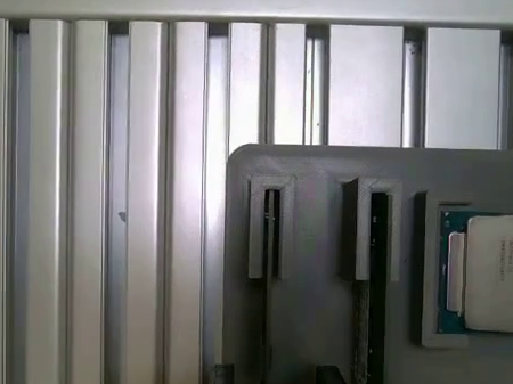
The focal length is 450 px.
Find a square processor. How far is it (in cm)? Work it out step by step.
Pixel: (510, 267)
Edge pixels: (509, 331), (512, 215)
Apparent span = sqrt((512 - 509)^2 + (331 - 215)^2) = 116 px
True span: about 4.2 cm
Depth = focal length * true span / apparent span = 450 * 4.2 / 116 = 16.3 cm
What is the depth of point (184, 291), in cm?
18.5
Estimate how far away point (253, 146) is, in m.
0.175
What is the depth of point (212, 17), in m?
0.181
